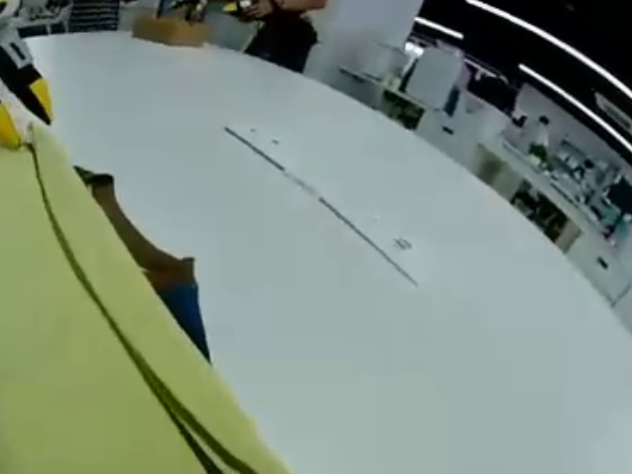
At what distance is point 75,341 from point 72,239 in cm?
7.2

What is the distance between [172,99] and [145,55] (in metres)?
0.48

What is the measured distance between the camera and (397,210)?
0.39m

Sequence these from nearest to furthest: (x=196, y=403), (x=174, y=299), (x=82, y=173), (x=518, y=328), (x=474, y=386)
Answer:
(x=196, y=403) < (x=174, y=299) < (x=474, y=386) < (x=82, y=173) < (x=518, y=328)

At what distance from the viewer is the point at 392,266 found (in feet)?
0.95

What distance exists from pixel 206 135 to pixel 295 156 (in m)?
0.10

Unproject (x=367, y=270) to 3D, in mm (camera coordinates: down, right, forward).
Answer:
(24, 38, 268)

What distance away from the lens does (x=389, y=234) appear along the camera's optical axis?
33.3 centimetres

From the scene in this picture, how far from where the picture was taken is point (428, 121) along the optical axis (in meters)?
2.22

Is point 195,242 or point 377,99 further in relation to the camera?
point 377,99

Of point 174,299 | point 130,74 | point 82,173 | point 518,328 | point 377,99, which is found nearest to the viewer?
point 174,299

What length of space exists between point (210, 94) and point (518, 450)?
0.60 meters

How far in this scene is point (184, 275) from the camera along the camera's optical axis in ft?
0.61

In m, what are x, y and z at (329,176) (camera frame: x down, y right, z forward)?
(-0.067, 0.016, 0.397)

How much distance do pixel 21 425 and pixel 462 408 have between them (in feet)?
0.75

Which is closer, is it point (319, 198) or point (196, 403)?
point (196, 403)

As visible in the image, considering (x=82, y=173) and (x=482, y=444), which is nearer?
(x=482, y=444)

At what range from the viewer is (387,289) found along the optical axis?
0.26m

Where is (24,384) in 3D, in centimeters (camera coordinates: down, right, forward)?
(5.3, -11.6, 10.1)

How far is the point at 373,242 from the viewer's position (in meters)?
0.31

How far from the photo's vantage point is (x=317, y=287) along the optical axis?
0.23m

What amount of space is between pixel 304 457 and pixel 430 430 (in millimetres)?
77

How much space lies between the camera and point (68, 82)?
0.47 meters
